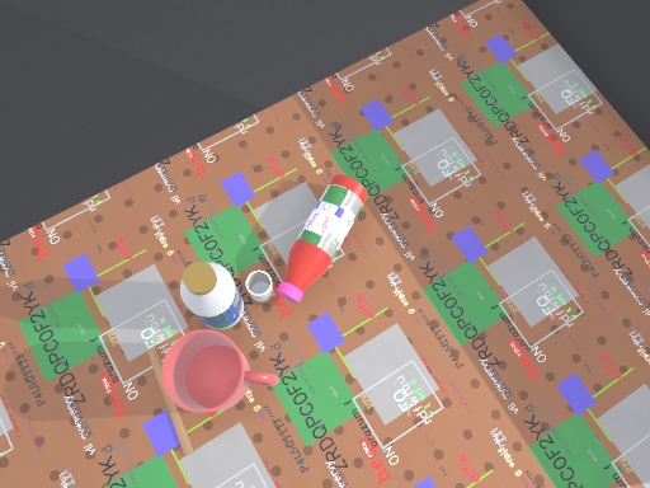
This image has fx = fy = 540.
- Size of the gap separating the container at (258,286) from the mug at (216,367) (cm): 6
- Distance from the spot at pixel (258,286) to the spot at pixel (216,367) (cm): 11
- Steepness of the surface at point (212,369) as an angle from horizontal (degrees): 0
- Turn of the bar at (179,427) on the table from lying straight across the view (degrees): 65
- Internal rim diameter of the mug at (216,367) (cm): 8
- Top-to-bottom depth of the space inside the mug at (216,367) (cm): 10
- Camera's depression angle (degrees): 73
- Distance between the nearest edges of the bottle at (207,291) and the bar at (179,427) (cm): 6
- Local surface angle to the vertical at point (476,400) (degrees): 90
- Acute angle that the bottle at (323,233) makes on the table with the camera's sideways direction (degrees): 62
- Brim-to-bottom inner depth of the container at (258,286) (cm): 4
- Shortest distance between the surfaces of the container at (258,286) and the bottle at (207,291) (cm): 1
